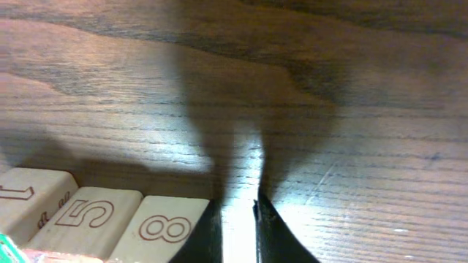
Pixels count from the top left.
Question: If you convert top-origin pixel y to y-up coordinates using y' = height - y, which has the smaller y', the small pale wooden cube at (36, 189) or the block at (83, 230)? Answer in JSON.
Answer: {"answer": "the block"}

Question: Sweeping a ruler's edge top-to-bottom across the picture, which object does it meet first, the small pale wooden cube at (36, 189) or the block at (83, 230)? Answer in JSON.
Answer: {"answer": "the small pale wooden cube"}

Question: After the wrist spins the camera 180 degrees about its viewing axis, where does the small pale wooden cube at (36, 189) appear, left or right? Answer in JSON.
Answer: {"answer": "right"}

